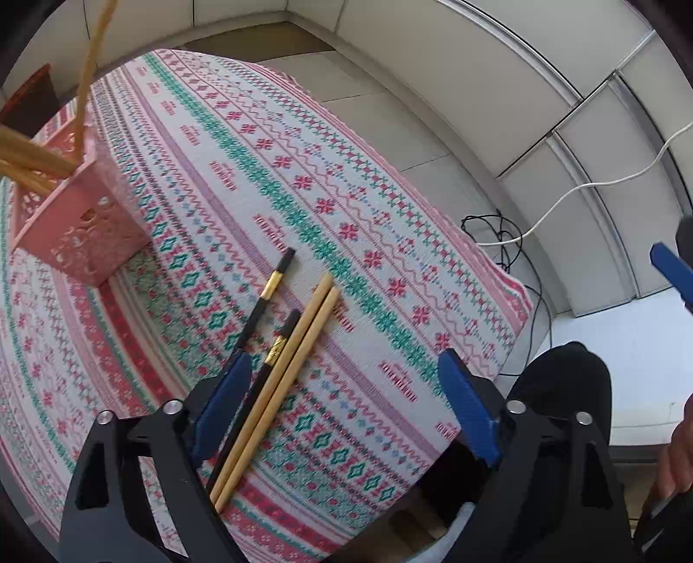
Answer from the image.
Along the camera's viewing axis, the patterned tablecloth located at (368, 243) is 210 millimetres out.
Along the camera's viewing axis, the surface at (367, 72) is 697 millimetres out.
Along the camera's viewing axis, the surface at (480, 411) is 70 millimetres out.
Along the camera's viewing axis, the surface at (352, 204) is 216 millimetres out.
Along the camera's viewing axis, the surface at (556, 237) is 484 millimetres out.
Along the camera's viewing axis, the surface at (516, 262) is 613 millimetres out.
